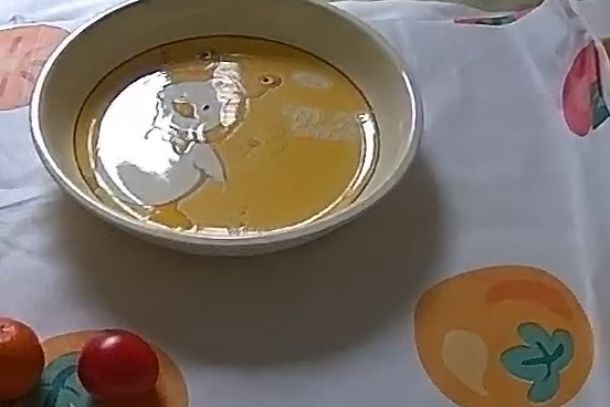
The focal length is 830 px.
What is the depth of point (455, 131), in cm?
44.6
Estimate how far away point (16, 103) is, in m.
0.468
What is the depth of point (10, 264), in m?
0.394
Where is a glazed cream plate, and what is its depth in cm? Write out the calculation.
Pixel: (392, 74)
Endpoints: (30, 119), (419, 119)
Size in pixels = 419 - 30 = 389 px
True size ~ 19.7 cm
Depth = focal length * true size / size in pixels = 830 * 19.7 / 389 = 42.0 cm
